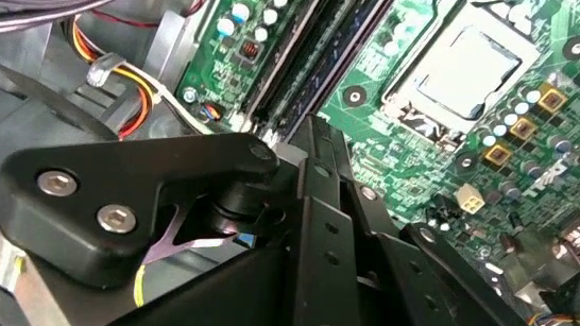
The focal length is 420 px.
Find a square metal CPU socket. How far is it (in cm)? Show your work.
Position in the image: (471, 55)
Edge pixels: (436, 122), (495, 14)
Apparent span = sqrt((495 - 436)**2 + (122 - 14)**2) = 123 px
True span ~ 5.6 cm
Depth = focal length * true span / apparent span = 420 * 5.6 / 123 = 19.1 cm
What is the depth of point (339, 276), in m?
0.08
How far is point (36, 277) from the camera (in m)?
0.07
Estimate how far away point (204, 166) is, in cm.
10.1
